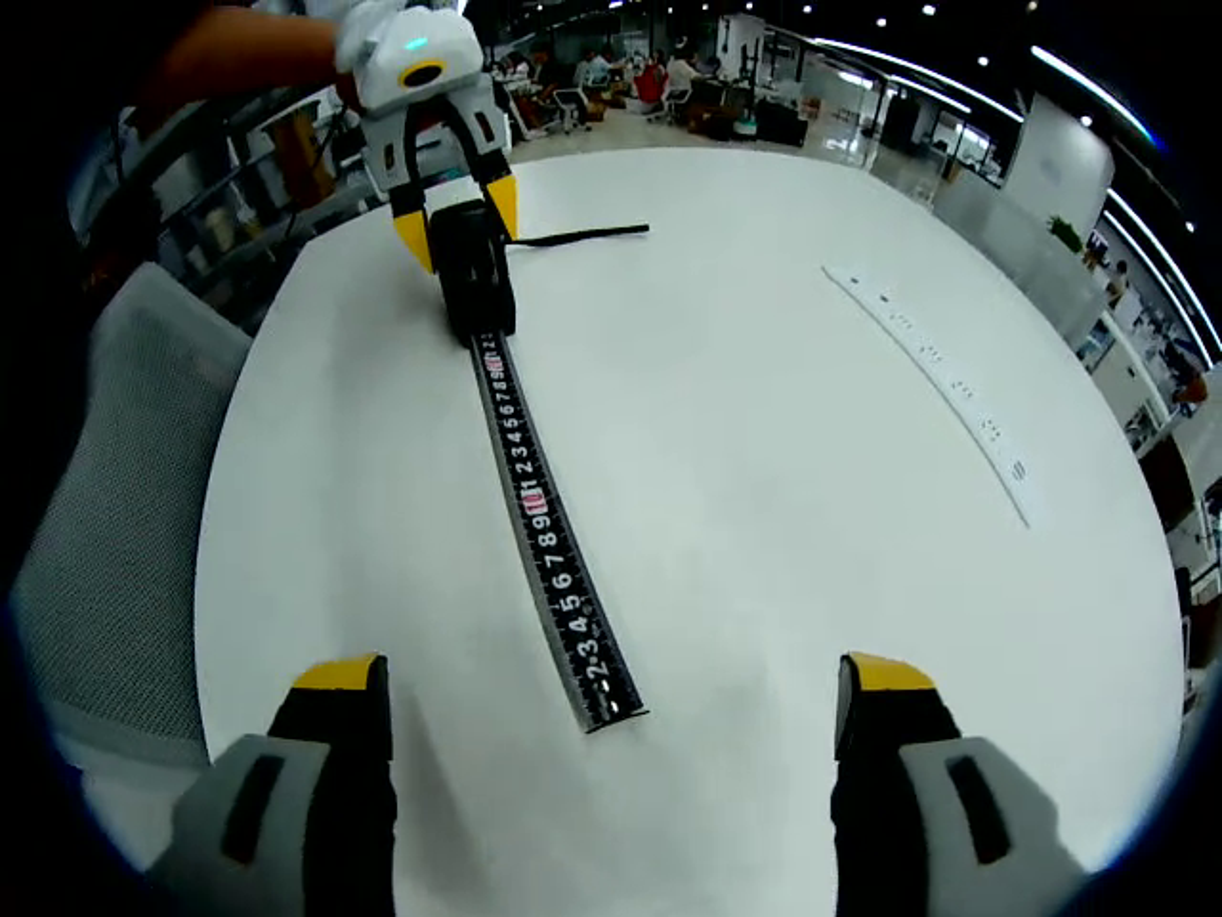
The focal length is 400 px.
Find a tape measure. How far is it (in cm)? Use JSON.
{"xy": [596, 677], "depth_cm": 14.0}
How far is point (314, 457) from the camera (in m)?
0.207
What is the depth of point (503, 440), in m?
0.200
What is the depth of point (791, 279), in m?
0.298
